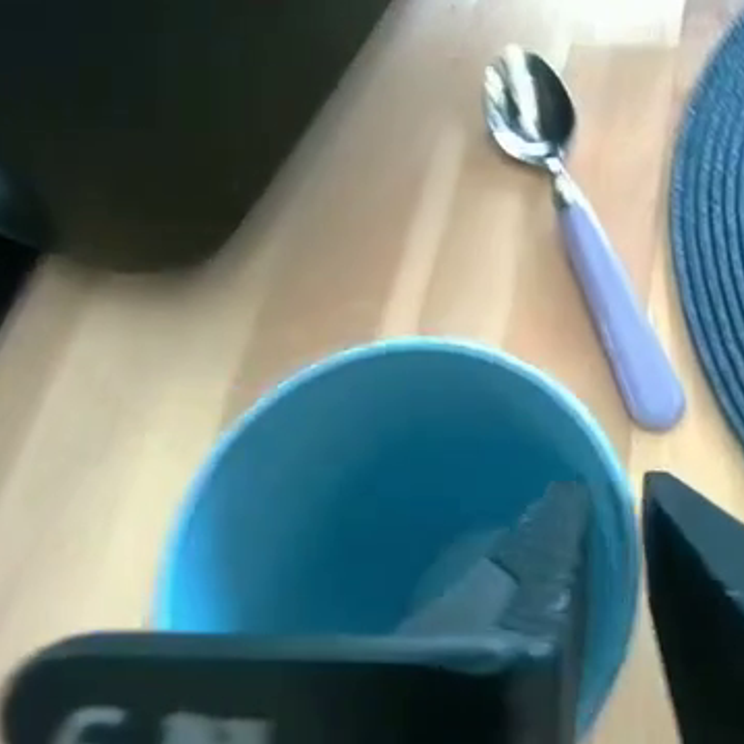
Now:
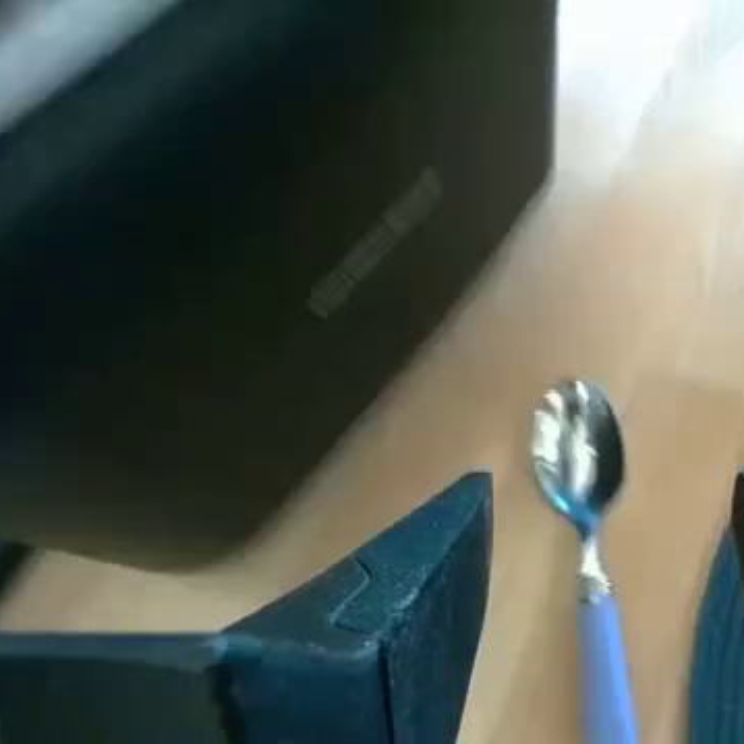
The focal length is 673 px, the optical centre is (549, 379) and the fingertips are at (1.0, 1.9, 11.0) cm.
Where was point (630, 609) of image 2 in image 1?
[607, 209]
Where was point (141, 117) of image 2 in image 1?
out of view
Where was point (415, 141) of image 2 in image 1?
out of view
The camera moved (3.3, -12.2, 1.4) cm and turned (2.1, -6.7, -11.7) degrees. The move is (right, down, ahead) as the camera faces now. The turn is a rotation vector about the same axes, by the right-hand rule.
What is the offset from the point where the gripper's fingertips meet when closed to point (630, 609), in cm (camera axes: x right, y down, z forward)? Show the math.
In image 1: (607, 209)
Lens distortion: small
Corrected for the turn = (607, 209) rotated by (-2.1, 6.7, 11.7) degrees = (718, 255)
Parallax in y = 255 - 609 = -354 px
Pixels from centre = 255 - 379 = -124 px
Depth = (focal length * move down - pixels from centre * move ahead) / parallax = (673 * (-12.2) - (-124) * 1.4) / (-354) = (-8210.6 - (-173.6)) / (-354) = -8037 / (-354) = 22.7 cm
Right of the camera = (x - centre x) * depth / focal length = (630 - 549) * 22.7 / 673 = 2.7 cm
Down from the camera = (y - centre y) * depth / focal length = (609 - 379) * 22.7 / 673 = 7.8 cm
From the fingertips = (right, down, depth) - fingertips = (2.7, 7.8, 22.7) - (1.0, 1.9, 11.0) = (1.7, 5.9, 11.7) cm
Between the fingers? no
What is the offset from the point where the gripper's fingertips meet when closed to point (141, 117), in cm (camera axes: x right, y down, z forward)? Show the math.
In image 1: out of view, so can't triangulate
Depth by eye ≈ 12.4 cm
Right of the camera = (x - centre x) * depth / focal length = (141 - 549) * 12.4 / 673 = -7.5 cm
Down from the camera = (y - centre y) * depth / focal length = (117 - 379) * 12.4 / 673 = -4.8 cm
From the fingertips = (right, down, depth) - fingertips = (-7.5, -4.8, 12.4) - (1.0, 1.9, 11.0) = (-8.5, -6.7, 1.4) cm
Between the fingers? no
